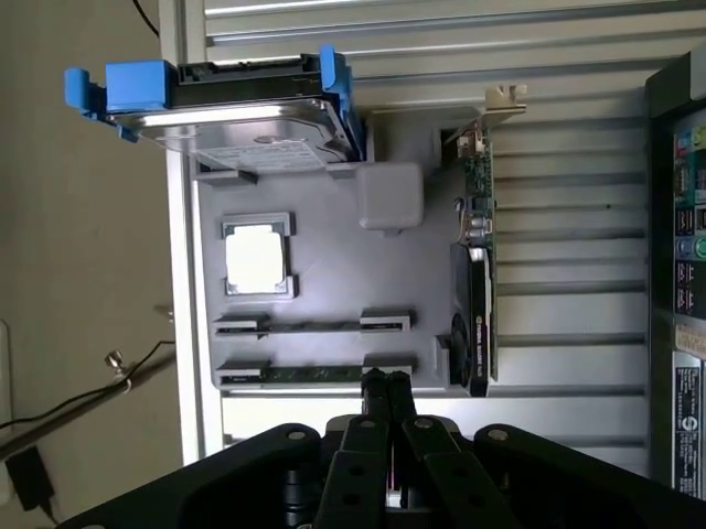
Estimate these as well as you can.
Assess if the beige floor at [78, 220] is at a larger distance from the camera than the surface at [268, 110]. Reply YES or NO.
YES
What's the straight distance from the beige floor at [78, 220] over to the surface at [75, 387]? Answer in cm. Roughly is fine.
Approximately 50 centimeters.
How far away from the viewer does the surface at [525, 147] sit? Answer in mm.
318 millimeters or so.
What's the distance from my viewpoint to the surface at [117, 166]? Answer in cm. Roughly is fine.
About 125 centimeters.
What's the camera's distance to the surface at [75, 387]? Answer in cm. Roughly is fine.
It's about 130 centimeters away.
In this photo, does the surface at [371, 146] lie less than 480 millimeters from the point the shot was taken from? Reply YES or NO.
YES
